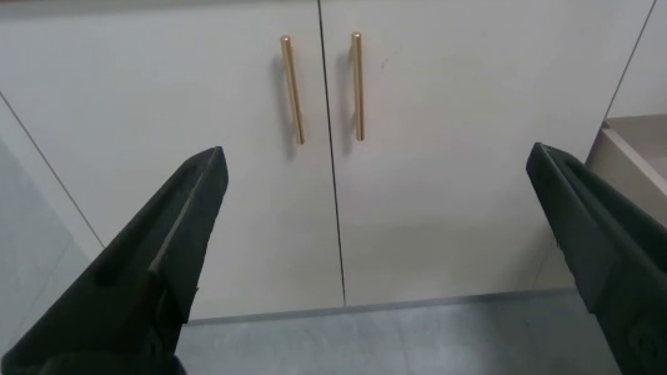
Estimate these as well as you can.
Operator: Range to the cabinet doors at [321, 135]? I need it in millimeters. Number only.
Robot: 575
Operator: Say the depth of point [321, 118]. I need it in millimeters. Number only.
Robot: 552
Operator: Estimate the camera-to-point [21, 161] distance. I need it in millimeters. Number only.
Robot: 593
